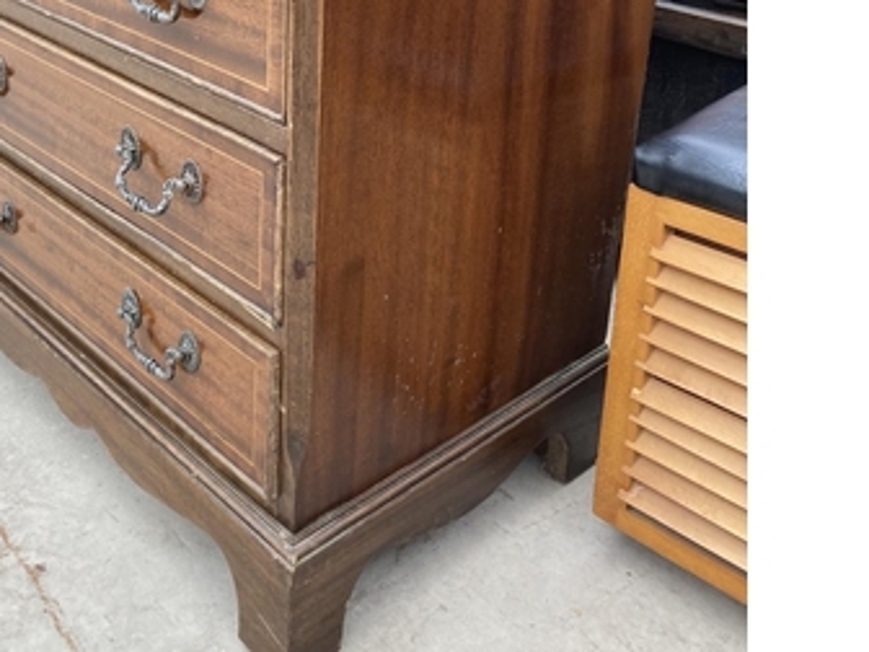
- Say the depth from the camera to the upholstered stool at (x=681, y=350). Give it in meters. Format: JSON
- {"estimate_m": 1.208}
